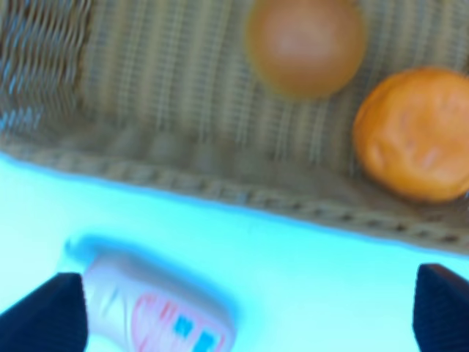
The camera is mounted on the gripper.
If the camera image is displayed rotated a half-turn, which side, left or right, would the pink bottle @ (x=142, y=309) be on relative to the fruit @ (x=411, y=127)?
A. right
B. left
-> A.
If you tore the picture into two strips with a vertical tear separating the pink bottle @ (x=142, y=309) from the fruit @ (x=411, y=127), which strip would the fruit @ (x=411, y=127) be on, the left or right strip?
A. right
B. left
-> A.
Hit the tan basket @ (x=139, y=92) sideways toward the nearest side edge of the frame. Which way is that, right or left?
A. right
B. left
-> B.
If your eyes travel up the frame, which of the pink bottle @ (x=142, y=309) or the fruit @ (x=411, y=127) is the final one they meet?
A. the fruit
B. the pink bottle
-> A.
